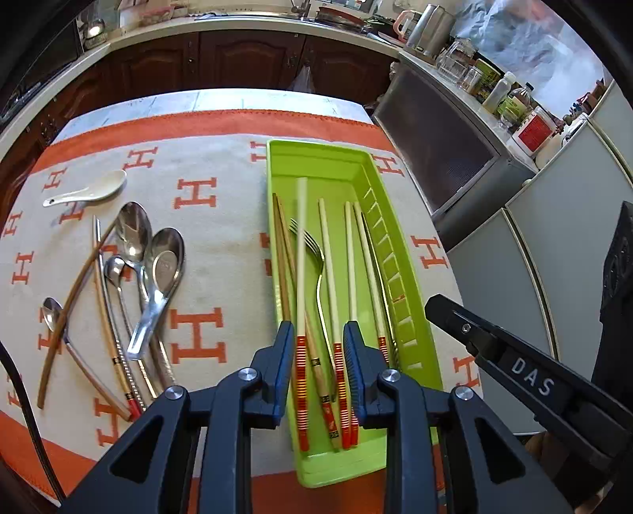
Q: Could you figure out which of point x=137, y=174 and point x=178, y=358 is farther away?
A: point x=137, y=174
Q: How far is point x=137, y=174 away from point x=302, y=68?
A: 79.1 cm
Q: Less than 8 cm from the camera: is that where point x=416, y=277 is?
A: no
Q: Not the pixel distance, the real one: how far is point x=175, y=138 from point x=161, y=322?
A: 25.1 cm
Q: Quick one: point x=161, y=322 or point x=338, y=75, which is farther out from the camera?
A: point x=338, y=75
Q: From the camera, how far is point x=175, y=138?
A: 26.1 cm
